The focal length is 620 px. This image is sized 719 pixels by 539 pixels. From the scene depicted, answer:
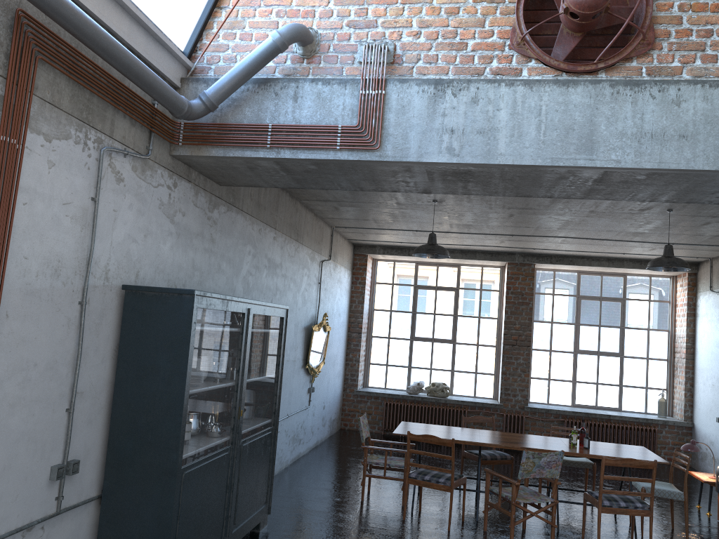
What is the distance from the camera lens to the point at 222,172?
18.6 ft

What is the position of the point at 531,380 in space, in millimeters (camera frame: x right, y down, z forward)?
(3643, 2347, 13214)

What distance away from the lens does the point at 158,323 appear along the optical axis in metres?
4.46

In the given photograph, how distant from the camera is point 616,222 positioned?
29.0 feet

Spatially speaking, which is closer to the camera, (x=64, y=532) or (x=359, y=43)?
(x=64, y=532)

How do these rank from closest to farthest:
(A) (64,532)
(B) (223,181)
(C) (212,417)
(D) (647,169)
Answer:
(A) (64,532) < (D) (647,169) < (C) (212,417) < (B) (223,181)

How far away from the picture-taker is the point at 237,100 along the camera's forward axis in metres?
5.12

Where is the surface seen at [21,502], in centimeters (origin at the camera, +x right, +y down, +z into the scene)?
(-200, 138, 368)

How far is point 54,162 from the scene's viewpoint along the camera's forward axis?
3.79m

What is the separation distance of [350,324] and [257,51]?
8851 millimetres

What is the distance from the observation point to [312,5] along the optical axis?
17.1 ft

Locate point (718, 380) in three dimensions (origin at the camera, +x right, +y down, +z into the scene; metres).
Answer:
(6.21, 1.91, 10.77)

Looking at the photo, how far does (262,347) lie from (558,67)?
11.9ft

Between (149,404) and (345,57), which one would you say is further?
(345,57)

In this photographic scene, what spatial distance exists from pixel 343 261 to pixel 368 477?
5.09 metres

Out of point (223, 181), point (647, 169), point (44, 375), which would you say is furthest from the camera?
point (223, 181)

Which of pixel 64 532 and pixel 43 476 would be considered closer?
pixel 43 476

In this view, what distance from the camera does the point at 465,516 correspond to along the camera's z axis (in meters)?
7.35

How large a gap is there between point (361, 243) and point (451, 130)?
842 centimetres

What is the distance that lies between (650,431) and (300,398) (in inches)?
271

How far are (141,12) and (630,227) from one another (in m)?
7.37

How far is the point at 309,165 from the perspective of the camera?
5186mm

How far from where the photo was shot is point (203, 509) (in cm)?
487
